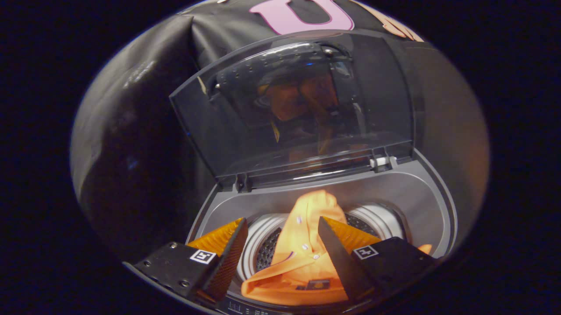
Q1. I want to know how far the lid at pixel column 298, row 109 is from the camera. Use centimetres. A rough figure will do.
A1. 16cm.

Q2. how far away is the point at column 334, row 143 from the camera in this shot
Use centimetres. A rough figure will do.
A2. 19cm.

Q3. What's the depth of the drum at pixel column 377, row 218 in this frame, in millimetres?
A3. 178mm.

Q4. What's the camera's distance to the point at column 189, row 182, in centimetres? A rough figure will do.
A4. 32cm.

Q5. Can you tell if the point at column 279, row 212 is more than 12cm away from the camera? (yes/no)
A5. Yes.

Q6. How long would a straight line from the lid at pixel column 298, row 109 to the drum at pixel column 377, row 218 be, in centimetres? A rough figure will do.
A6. 22cm.

